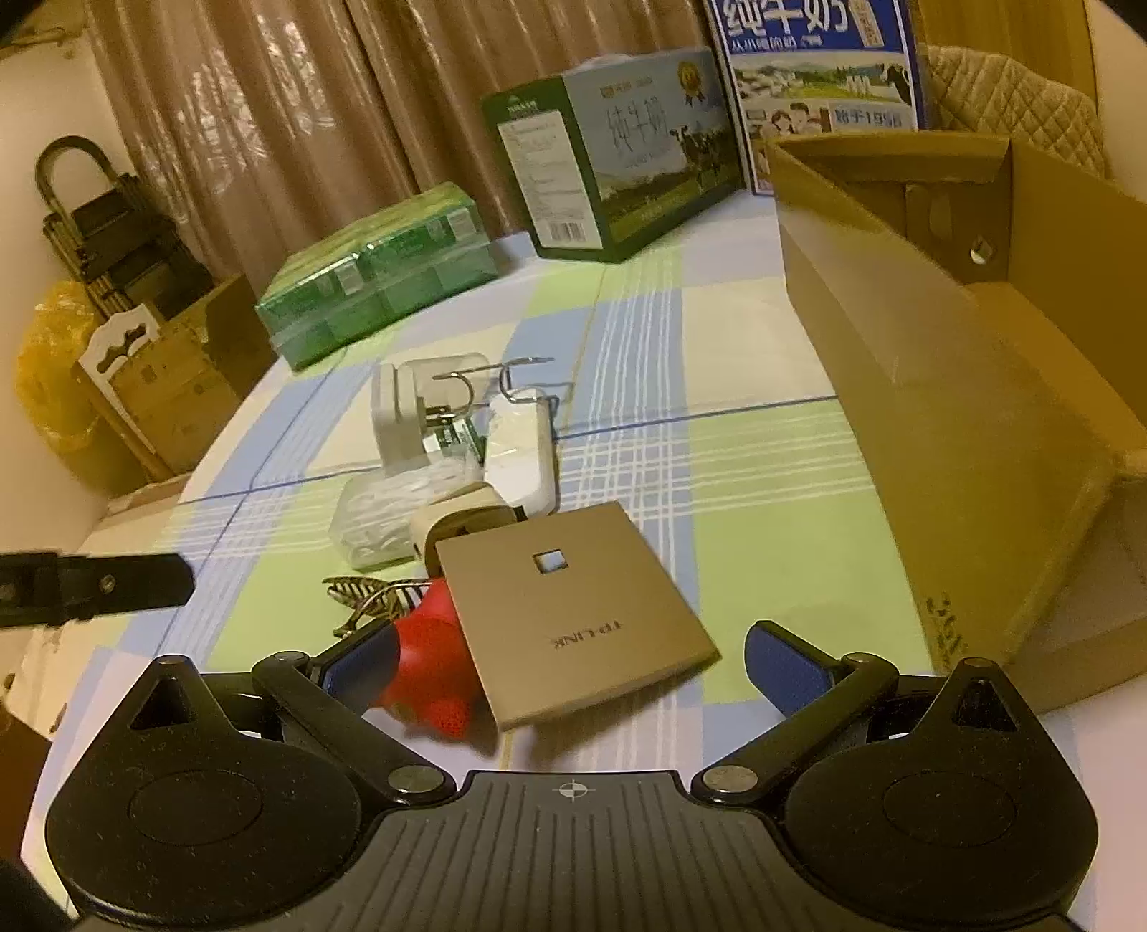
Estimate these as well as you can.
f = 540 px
How wide do my fingers need to spread to hold the cardboard box at (x=571, y=616)?
1) 8cm
2) 5cm
3) 3cm
=> 1
How far off is the cardboard box at (x=571, y=616) from the red toy at (x=436, y=684)? A rough figure will do.
=> 6cm
Which one's further back, the green milk carton at (x=611, y=150) or the cardboard box at (x=571, y=616)?
1) the cardboard box
2) the green milk carton
=> 2
